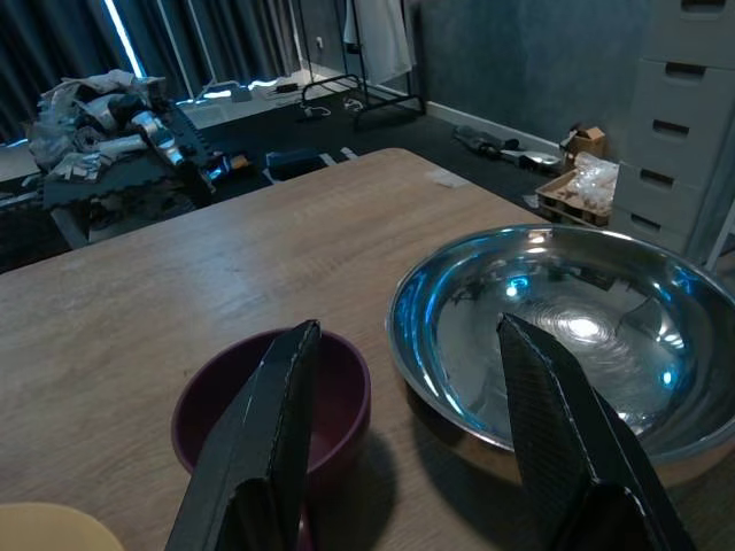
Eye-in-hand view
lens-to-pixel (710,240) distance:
136 centimetres
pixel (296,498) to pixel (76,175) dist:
170 centimetres
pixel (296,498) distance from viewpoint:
8 centimetres
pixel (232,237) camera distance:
51 centimetres
